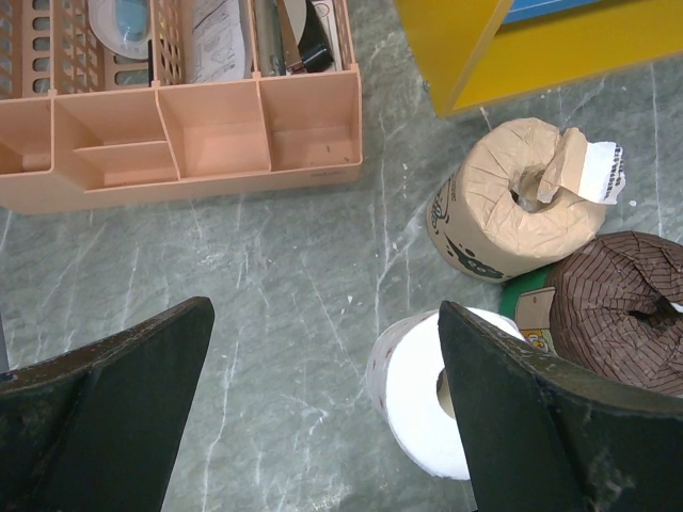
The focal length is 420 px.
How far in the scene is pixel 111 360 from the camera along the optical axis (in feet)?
0.283

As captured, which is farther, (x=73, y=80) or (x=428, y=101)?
(x=428, y=101)

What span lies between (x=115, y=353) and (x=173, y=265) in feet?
1.063

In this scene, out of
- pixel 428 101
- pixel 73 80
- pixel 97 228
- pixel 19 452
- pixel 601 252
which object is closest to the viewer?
pixel 19 452

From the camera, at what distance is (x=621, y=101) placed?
448 mm

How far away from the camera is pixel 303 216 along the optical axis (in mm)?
408

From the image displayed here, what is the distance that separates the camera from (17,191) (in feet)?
1.128

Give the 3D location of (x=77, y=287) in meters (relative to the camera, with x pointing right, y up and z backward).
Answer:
(-0.245, -0.027, -0.385)

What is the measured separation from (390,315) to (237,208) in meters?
0.179

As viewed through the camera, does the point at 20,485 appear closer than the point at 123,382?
Yes

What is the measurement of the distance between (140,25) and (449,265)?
0.379 metres

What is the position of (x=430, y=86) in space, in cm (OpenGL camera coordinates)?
(9.2, 17.6, -42.6)

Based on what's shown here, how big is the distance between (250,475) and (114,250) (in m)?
0.241

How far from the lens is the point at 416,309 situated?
1.301ft

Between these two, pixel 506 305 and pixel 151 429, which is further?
pixel 506 305

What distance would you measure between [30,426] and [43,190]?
0.359 m

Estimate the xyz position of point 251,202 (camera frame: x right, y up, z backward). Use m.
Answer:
(-0.087, 0.055, -0.408)

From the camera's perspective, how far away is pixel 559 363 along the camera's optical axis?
0.305 feet

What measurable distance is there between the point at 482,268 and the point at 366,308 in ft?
0.365

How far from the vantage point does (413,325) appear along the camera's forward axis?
0.949 feet

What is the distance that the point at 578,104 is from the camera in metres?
0.445

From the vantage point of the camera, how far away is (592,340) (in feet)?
0.905

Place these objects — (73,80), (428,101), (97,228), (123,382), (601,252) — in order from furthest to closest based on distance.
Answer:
1. (428,101)
2. (97,228)
3. (73,80)
4. (601,252)
5. (123,382)
